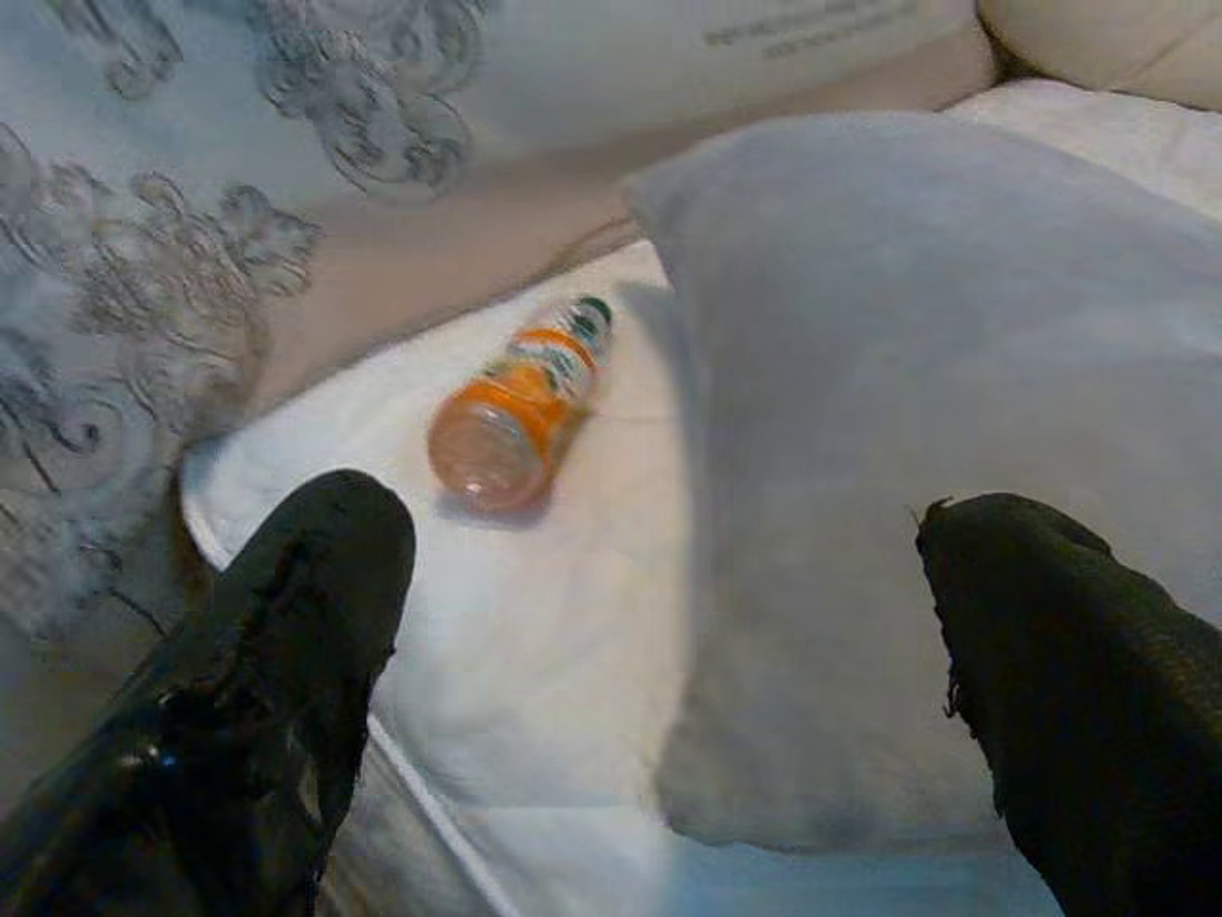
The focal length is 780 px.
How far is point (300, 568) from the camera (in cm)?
7.5
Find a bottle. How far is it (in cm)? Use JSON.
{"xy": [499, 434], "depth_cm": 34.3}
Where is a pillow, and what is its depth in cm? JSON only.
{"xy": [936, 306], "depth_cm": 23.8}
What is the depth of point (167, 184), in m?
0.41
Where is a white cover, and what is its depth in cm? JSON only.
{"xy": [527, 692], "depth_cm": 30.4}
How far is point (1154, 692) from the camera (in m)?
0.06
